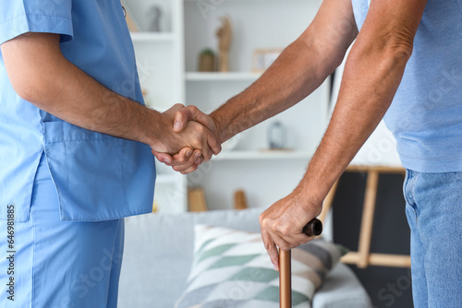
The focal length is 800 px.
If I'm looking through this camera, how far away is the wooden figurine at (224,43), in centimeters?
395 centimeters.

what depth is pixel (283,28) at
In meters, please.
4.02 meters.

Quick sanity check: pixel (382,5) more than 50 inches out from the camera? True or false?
True.

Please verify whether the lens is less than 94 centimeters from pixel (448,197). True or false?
False.

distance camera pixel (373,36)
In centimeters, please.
177 centimeters.

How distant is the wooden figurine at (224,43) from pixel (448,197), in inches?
92 inches.

